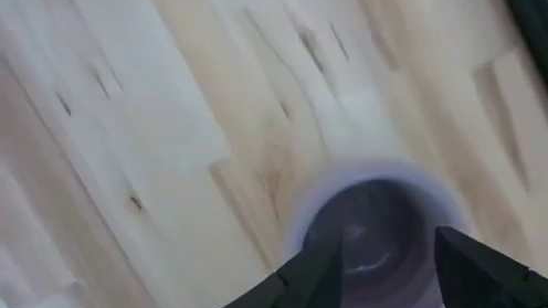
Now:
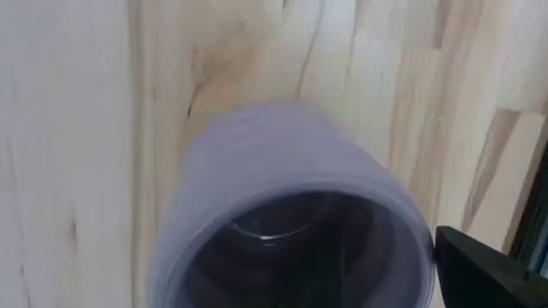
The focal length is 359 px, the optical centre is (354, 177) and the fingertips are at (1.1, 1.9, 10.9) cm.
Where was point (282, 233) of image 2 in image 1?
[370, 263]
